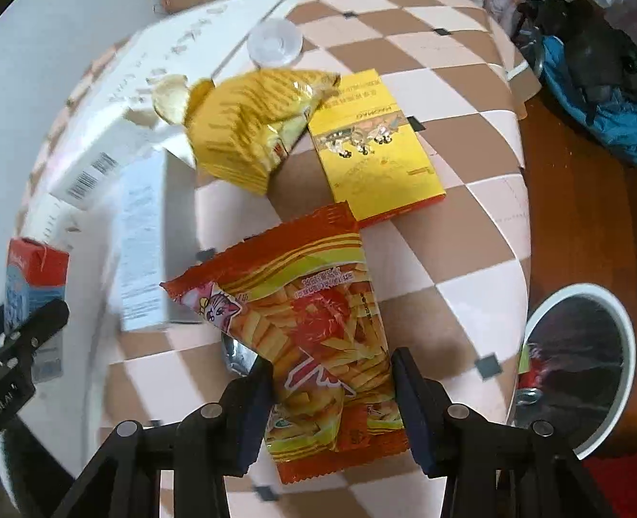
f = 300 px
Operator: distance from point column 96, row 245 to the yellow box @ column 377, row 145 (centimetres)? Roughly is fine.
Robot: 22 cm
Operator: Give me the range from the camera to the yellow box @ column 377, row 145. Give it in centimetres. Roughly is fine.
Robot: 15 cm
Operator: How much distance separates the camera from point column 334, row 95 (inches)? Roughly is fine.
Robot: 6 in
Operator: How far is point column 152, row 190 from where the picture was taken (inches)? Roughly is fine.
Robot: 6 in
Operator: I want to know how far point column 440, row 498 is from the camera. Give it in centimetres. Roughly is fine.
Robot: 11 cm
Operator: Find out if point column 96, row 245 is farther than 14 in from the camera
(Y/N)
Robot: N
